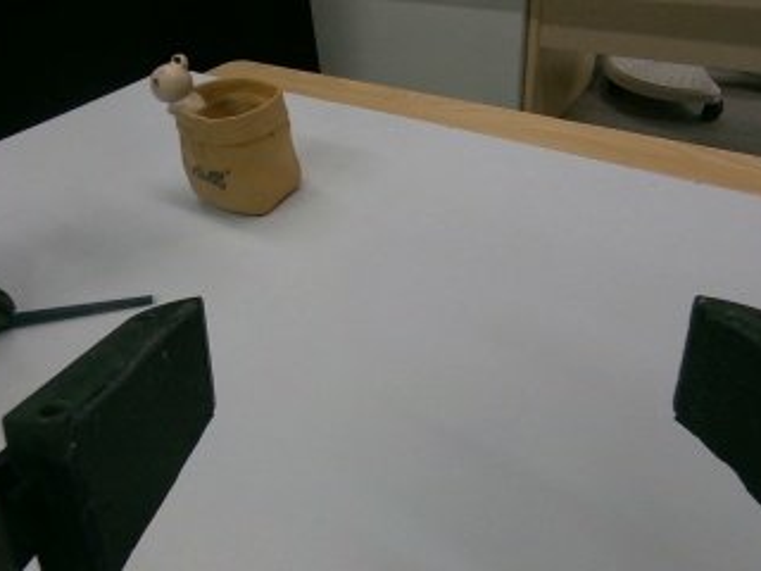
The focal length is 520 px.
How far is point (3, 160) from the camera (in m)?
0.484
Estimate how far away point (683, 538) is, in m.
0.191
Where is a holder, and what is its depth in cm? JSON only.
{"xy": [239, 143], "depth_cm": 33.8}
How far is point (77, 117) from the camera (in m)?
0.546
